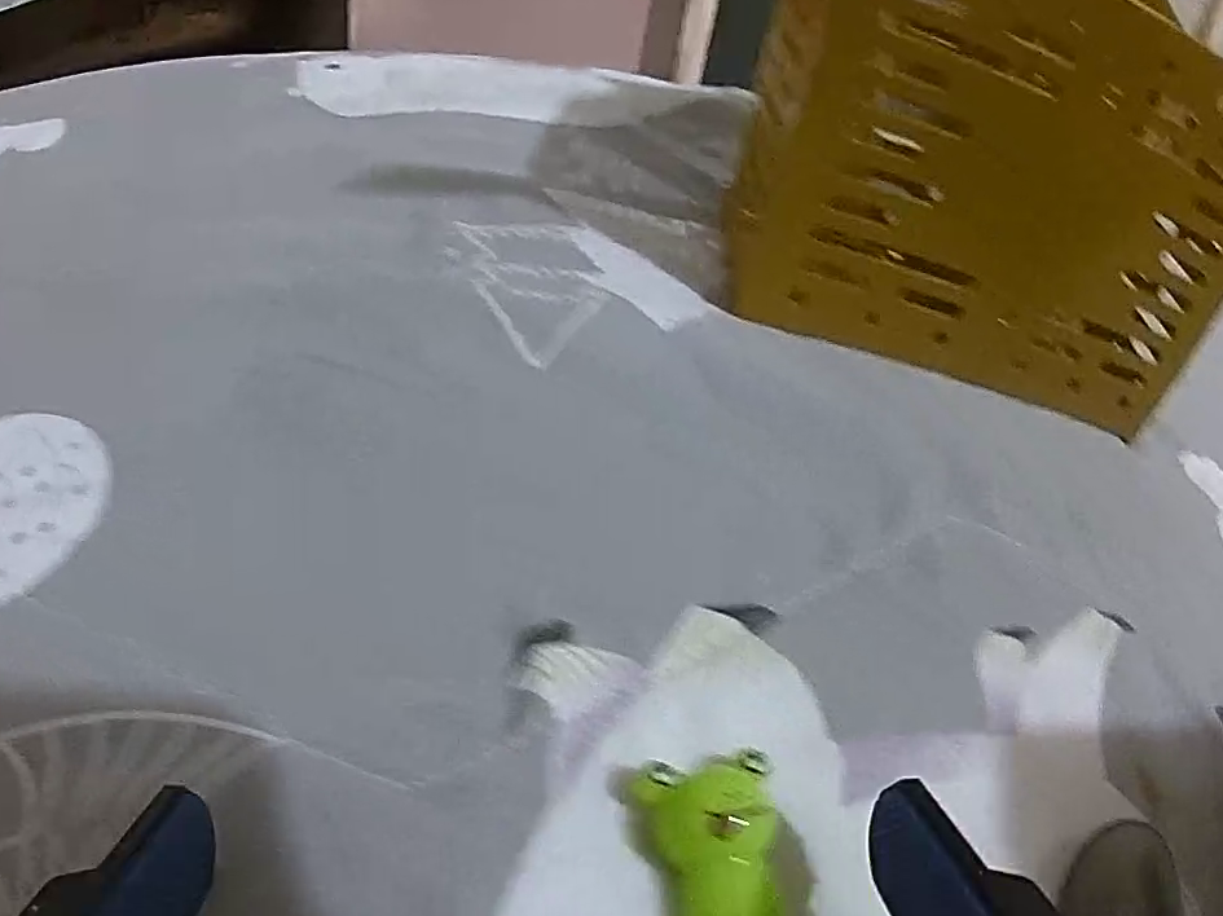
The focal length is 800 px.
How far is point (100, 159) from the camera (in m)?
0.24
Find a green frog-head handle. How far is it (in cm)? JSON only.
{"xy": [705, 817], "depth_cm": 11.7}
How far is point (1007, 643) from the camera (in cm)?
15.5
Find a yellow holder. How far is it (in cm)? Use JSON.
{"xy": [1001, 180], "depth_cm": 16.3}
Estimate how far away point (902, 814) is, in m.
0.10
